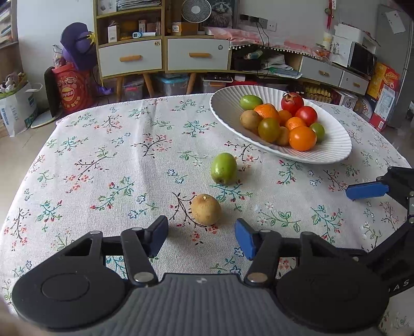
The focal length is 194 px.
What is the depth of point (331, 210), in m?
0.17
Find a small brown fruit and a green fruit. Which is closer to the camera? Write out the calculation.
Small brown fruit: pixel (206, 209), depth ≈ 15.2 cm
Green fruit: pixel (224, 168), depth ≈ 18.6 cm
Compare the depths: 15.2 < 18.6
Closer to the camera: small brown fruit
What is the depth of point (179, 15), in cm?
83.0
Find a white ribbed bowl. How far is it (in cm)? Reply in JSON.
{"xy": [334, 153], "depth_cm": 19.3}
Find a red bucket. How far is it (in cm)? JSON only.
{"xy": [74, 88], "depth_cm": 90.7}
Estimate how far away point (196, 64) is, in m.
0.98
